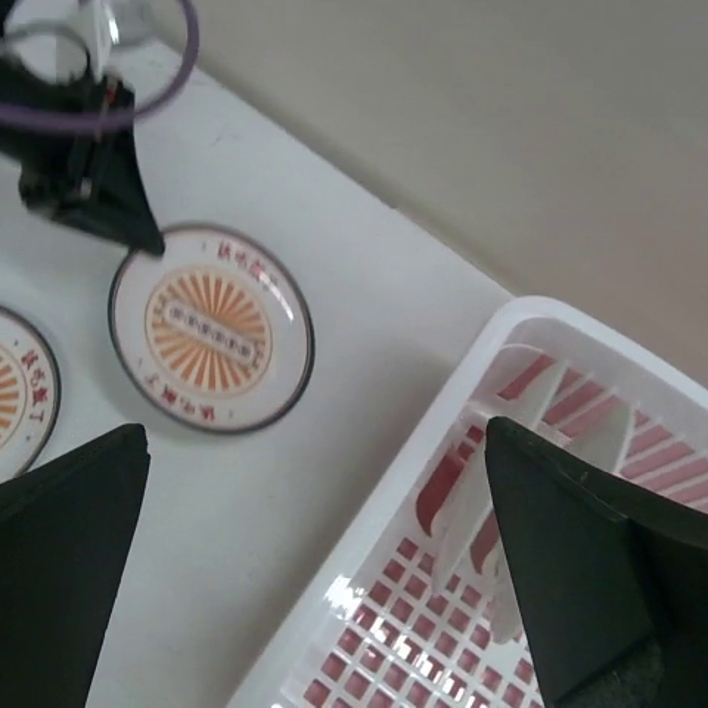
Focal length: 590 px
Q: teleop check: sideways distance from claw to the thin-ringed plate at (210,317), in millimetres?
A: Probably 98 mm left.
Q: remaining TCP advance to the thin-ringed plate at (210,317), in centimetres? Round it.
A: Looks like 25 cm.
